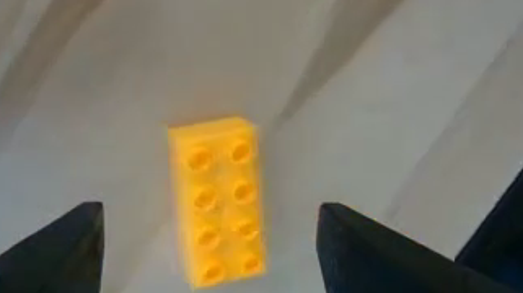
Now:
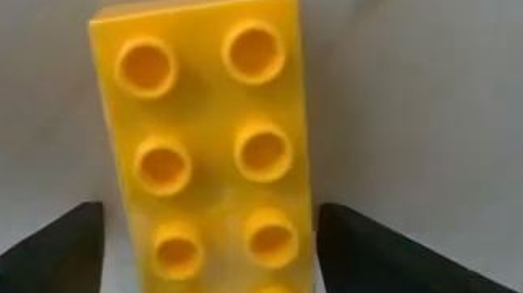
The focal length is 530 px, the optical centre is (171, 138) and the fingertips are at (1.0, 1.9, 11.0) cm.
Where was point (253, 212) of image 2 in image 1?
[238, 217]
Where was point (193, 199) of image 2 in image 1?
[214, 213]
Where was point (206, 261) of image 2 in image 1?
[220, 240]
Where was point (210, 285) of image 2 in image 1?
[222, 251]
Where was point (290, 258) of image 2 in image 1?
[254, 235]
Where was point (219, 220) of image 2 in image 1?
[225, 222]
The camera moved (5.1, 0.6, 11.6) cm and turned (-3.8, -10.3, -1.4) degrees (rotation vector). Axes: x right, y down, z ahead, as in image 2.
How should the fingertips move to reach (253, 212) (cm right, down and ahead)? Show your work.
Same point in image 1: (238, 217)
Lens distortion: small
Corrected for the turn = (238, 217) rotated by (3.8, 10.3, 1.4) degrees = (336, 187)
Disparity in x = 336 − 253 = 83 px
Pixels from centre = 336 − 171 = 165 px
Depth = (focal length × move right − pixels from centre × move ahead) / disparity = (530 × 5.1 − 165 × 11.6) / 83 = (2703 − 1914) / 83 = 789 / 83 = 9.5 cm
Right of the camera = (x − centre x) × depth / focal length = (253 − 171) × 9.5 / 530 = 1.5 cm
Down from the camera = (y − centre y) × depth / focal length = (212 − 138) × 9.5 / 530 = 1.3 cm
From the fingertips = (right, down, depth) − fingertips = (1.5, 1.3, 9.5) − (1.0, 1.9, 11.0) = (0.5, -0.6, -1.5) cm
Between the fingers? maybe
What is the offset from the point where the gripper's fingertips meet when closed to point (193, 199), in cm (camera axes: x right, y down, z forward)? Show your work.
Same point in image 1: (214, 213)
Lens distortion: small
Corrected for the turn = (214, 213) rotated by (3.8, 10.3, 1.4) degrees = (310, 181)
Disparity in x = 310 − 193 = 117 px
Pixels from centre = 310 − 171 = 139 px
Depth = (focal length × move right − pixels from centre × move ahead) / disparity = (530 × 5.1 − 139 × 11.6) / 117 = (2703 − 1612.4) / 117 = 1090.6 / 117 = 9.3 cm
Right of the camera = (x − centre x) × depth / focal length = (193 − 171) × 9.3 / 530 = 0.4 cm
Down from the camera = (y − centre y) × depth / focal length = (199 − 138) × 9.3 / 530 = 1.1 cm
From the fingertips = (right, down, depth) − fingertips = (0.4, 1.1, 9.3) − (1.0, 1.9, 11.0) = (-0.6, -0.8, -1.7) cm
Between the fingers? maybe
